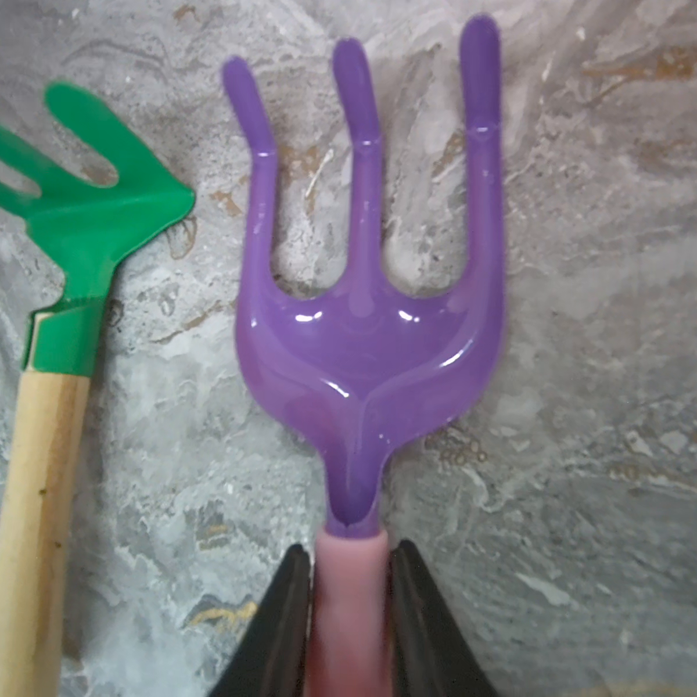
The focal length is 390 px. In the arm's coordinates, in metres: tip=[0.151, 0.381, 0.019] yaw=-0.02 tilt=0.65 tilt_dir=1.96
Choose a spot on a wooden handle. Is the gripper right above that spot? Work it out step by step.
Wooden handle: at (18, 630)
Spot straight below the gripper: (359, 567)
Error right in the picture ≈ -0.091 m
Error up in the picture ≈ -0.021 m
Picture right, in the arm's axes = (cos(yaw), sin(yaw)) = (cos(-0.02), sin(-0.02)) = (1.000, -0.020)
Picture up, in the arm's axes = (-sin(yaw), cos(yaw)) = (0.020, 1.000)
Move = error right × picture right + error up × picture up = -0.091 × (1.000, -0.020) + (-0.021) × (0.020, 1.000) = (-0.091, -0.019) m
New position = tip + move = (0.151, 0.381) + (-0.091, -0.019) = (0.060, 0.362) m
Length of the move = √((-0.091)² + (-0.019)²) = 0.093 m
Lined up (within 0.02 m)? 0.093 ≥ 0.02, so no
